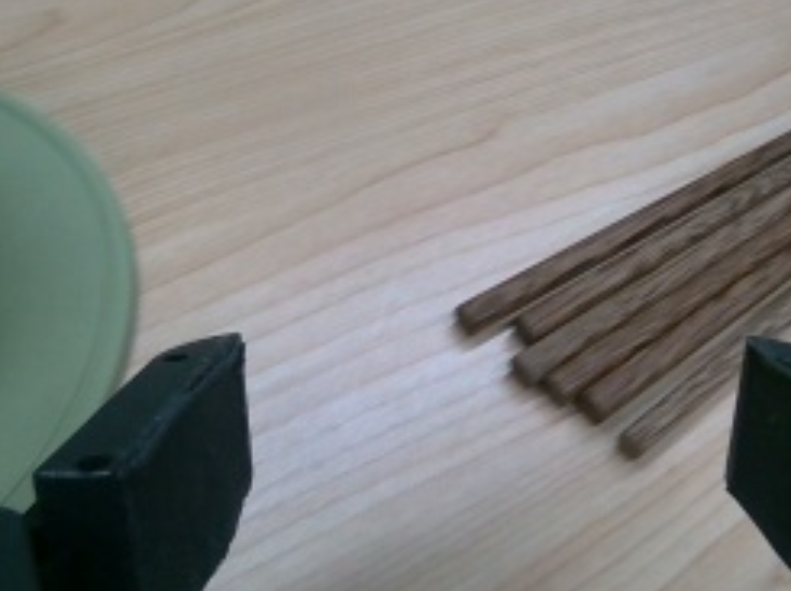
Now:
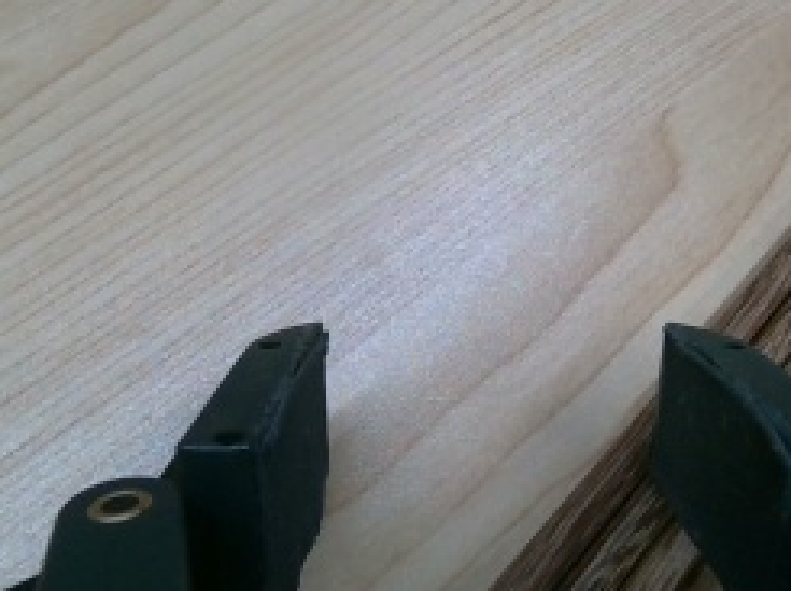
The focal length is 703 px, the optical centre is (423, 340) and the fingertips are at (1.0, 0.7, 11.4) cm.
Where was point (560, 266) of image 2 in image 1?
[726, 81]
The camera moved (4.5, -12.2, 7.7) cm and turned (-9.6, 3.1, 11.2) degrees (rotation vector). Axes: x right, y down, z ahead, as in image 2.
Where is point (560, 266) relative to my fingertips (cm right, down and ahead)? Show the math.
Same point in image 1: (726, 81)
Lens distortion: small
Corrected for the turn = (726, 81) rotated by (9.6, -3.1, -11.2) degrees = (635, -111)
Disparity in y = -111 − 266 = -377 px
Pixels from centre = -111 − 340 = -451 px
Depth = (focal length × move down − pixels from centre × move ahead) ÷ disparity = (703 × (-12.2) − (-451) × 7.7) ÷ (-377) = (-8576.6 − (-3472.7)) ÷ (-377) = -5103.9 ÷ (-377) = 13.5 cm
Right of the camera = (x − centre x) × depth ÷ focal length = (560 − 423) × 13.5 ÷ 703 = 2.6 cm
Down from the camera = (y − centre y) × depth ÷ focal length = (266 − 340) × 13.5 ÷ 703 = -1.4 cm
From the fingertips = (right, down, depth) − fingertips = (2.6, -1.4, 13.5) − (1.0, 0.7, 11.4) = (1.6, -2.1, 2.1) cm
Between the fingers? no
